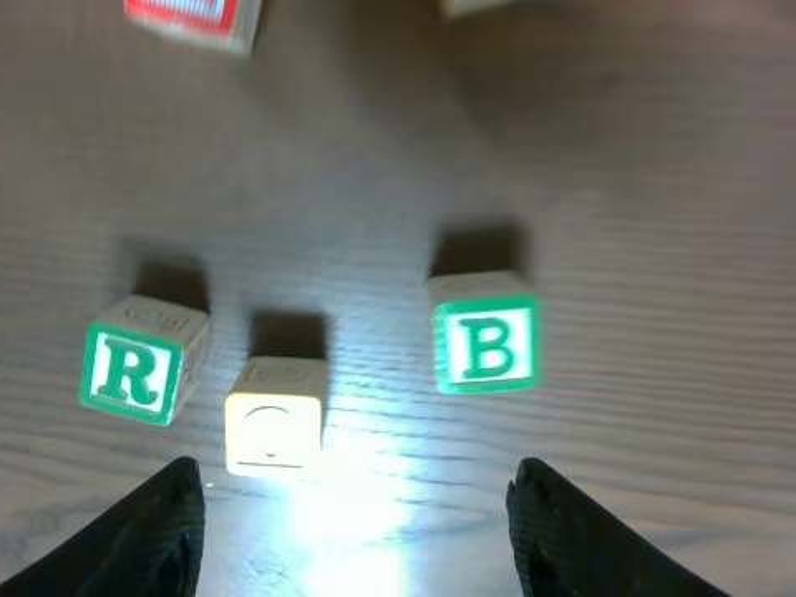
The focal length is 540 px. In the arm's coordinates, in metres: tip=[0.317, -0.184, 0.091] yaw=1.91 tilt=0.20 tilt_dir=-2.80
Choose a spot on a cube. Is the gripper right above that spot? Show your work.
Cube: at (146, 339)
Where the gripper would land: (350, 324)
Offset right in the image ≈ -0.063 m
Offset up in the image ≈ 0.003 m
Image right, in the arm's axes = (cos(yaw), sin(yaw)) = (cos(1.91), sin(1.91)) = (-0.333, 0.943)
Image up, in the arm's axes = (-sin(yaw), cos(yaw)) = (-0.943, -0.333)
Move = offset right × image right + offset up × image up = -0.063 × (-0.333, 0.943) + 0.003 × (-0.943, -0.333) = (0.018, -0.060) m
Target = tip + move = (0.317, -0.184) + (0.018, -0.060) = (0.335, -0.244) m
Length of the move = √(0.018² + (-0.060)²) = 0.063 m
Lined up (within 0.02 m)? 0.063 ≥ 0.02, so no
